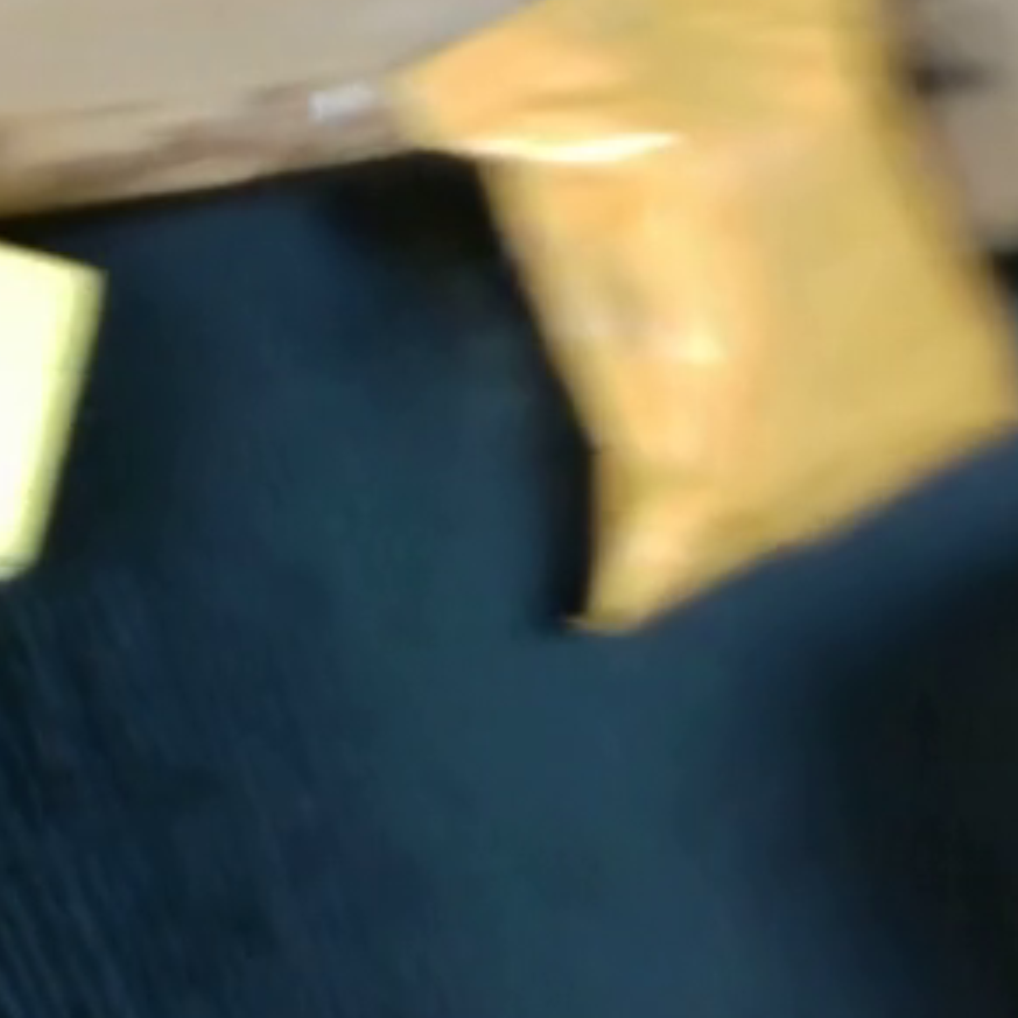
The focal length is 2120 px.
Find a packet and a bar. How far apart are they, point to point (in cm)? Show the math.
Packet: at (739, 229), depth: about 28.6 cm
Bar: at (89, 5), depth: about 27.7 cm
Gap across the image: about 9.1 cm
Depth gap = 28.6 - 27.7 = 0.9 cm
Total distance = sqrt(gap across the image^2 + depth gap^2) = sqrt(9.1^2 + 0.9^2) = 9.1 cm
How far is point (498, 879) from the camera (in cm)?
29.4
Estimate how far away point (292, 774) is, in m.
0.288
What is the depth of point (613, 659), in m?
0.298
